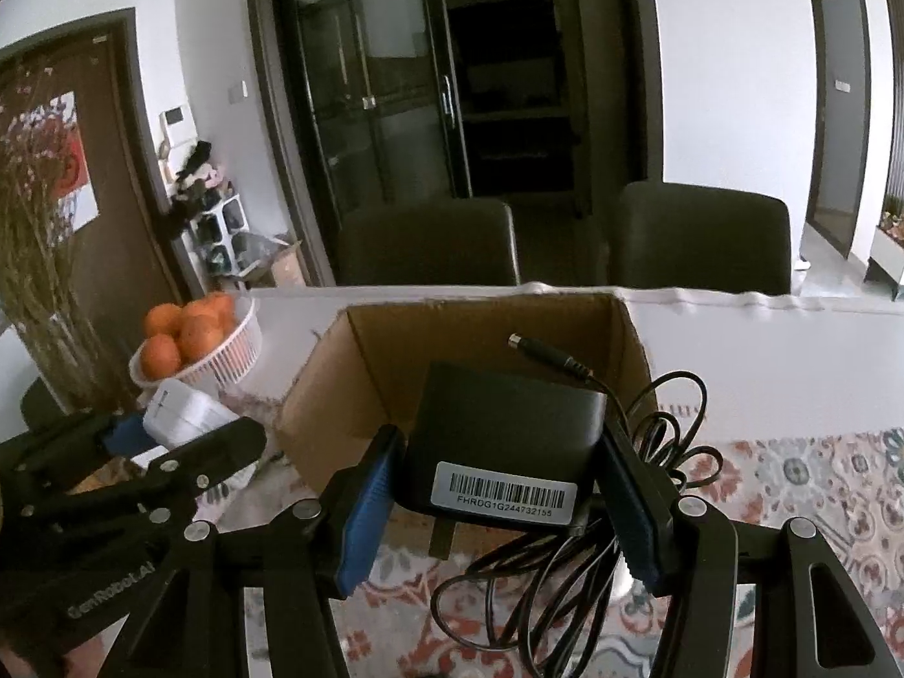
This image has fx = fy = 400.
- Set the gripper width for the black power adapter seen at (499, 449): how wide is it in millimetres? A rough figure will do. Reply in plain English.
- The black power adapter seen at (499, 449) has a width of 48 mm.
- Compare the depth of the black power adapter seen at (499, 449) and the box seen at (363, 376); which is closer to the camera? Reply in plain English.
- Depth-wise, of the black power adapter seen at (499, 449) and the box seen at (363, 376), the nearer is the black power adapter.
